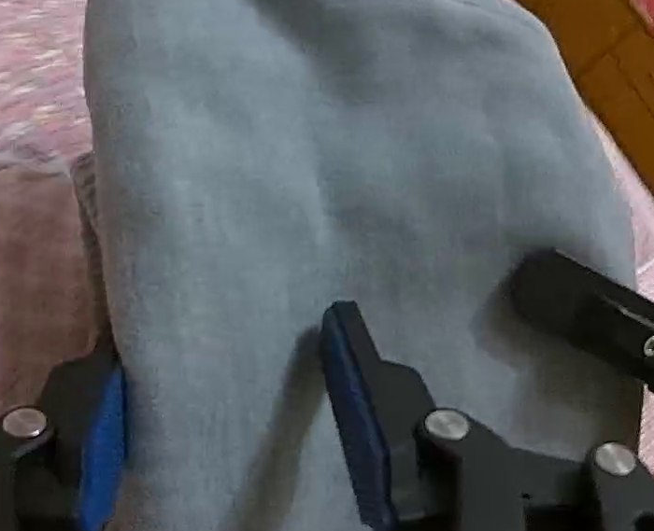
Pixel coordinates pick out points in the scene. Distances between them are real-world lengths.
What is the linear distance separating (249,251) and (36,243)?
0.09m

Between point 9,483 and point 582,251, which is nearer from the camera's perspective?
point 9,483

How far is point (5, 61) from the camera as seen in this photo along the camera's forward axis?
188 mm

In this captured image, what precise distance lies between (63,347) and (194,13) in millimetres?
105

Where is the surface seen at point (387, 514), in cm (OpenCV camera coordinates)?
(0.9, 3.4, 7.3)

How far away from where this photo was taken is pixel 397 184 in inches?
5.95

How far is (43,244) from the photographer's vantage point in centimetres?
17.0

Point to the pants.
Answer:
(314, 165)

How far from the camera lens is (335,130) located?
148mm

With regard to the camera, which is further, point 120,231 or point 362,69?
point 362,69

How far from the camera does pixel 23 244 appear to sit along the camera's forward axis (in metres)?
0.16

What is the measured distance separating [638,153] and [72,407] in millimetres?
2062

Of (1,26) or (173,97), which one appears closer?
(173,97)

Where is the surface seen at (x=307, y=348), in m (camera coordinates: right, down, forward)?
(-0.004, 0.019, 0.128)

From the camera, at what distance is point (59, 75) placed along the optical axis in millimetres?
205

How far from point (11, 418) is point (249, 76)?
0.319 feet

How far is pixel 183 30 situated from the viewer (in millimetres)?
123

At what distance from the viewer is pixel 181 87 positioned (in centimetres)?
11.9
